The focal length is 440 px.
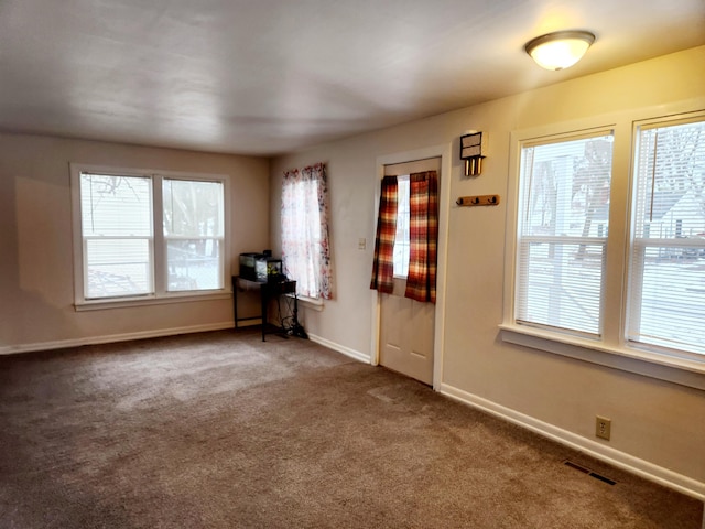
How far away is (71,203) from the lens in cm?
492

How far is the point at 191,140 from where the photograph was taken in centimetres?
496

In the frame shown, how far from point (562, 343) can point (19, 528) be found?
311cm

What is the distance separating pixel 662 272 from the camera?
245 cm

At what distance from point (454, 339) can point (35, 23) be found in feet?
10.9

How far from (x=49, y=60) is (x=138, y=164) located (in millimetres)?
2833

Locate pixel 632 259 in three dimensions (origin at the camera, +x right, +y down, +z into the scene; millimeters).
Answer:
(1633, -29, 2549)

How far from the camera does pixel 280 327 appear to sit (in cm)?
599

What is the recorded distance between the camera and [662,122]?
242cm

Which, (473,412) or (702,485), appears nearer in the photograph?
(702,485)

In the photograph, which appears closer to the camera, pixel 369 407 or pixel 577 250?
pixel 577 250

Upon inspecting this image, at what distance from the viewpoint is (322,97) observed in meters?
3.26

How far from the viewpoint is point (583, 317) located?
9.20 feet

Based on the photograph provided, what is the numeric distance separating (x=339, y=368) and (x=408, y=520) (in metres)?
2.30

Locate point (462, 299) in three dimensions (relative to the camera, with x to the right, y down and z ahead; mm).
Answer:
(890, 282, 3551)

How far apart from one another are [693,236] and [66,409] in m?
4.31

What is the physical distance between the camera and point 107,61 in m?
2.59

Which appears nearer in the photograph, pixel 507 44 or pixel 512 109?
pixel 507 44

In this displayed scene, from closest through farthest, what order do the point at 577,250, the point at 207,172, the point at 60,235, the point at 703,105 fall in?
the point at 703,105
the point at 577,250
the point at 60,235
the point at 207,172

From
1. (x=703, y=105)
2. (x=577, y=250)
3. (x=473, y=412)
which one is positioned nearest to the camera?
(x=703, y=105)

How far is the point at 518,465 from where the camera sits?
262 centimetres

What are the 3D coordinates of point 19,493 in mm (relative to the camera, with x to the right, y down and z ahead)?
(-1741, 1194, 2285)

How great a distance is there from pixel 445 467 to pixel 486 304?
128cm
